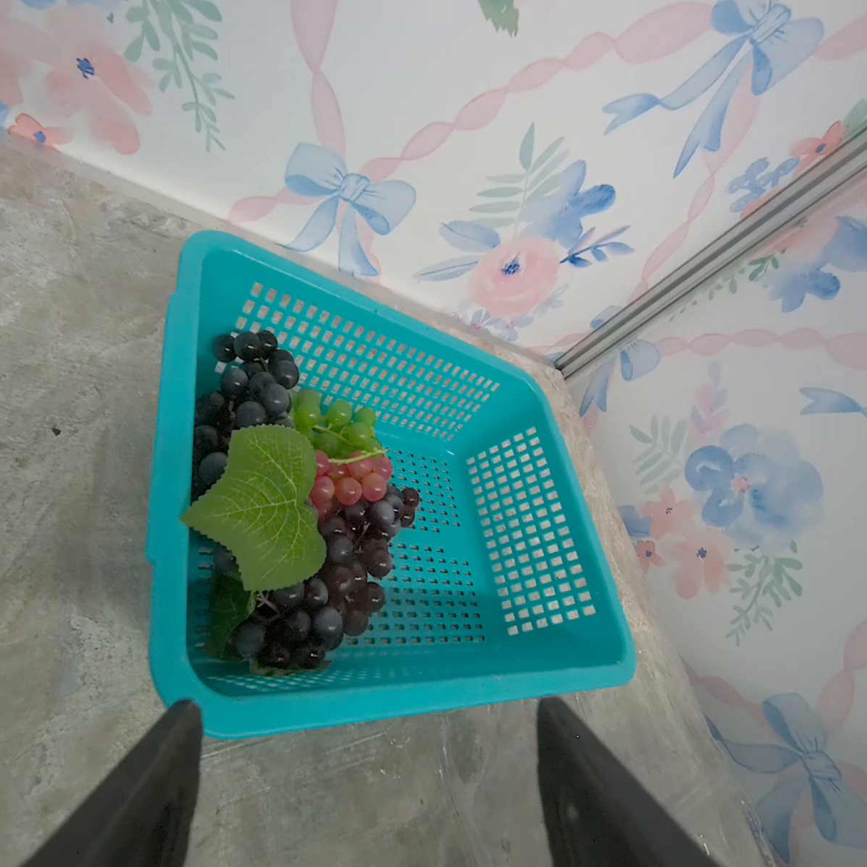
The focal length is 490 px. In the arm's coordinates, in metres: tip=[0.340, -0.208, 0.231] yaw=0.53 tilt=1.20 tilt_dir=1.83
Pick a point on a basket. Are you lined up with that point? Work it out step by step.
Basket: at (514, 481)
Going straight down, the gripper lands at: (117, 788)
Gap right in the picture: about 0.272 m
Gap up in the picture: about 0.233 m
Picture right, in the arm's axes = (cos(yaw), sin(yaw)) = (cos(0.53), sin(0.53)) = (0.863, 0.506)
Picture up, in the arm's axes = (-sin(yaw), cos(yaw)) = (-0.506, 0.863)
Move = gap right * picture right + gap up * picture up = 0.272 * (0.863, 0.506) + 0.233 * (-0.506, 0.863) = (0.117, 0.339) m
Goal = tip + move = (0.340, -0.208) + (0.117, 0.339) = (0.457, 0.131) m
Distance to move = sqrt(0.117^2 + 0.339^2) = 0.359 m
Lined up (within 0.02 m)? 0.359 >= 0.02, so no
